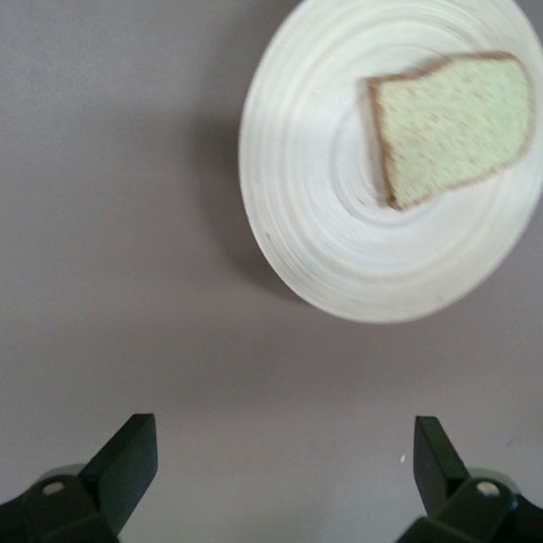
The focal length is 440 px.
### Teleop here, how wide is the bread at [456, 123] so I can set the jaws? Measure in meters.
It's about 0.147 m across.

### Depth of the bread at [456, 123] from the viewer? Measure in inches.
Around 15.5 in.

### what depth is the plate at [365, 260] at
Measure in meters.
0.433 m from the camera.

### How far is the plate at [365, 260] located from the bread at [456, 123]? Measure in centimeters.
The distance is about 15.0 cm.

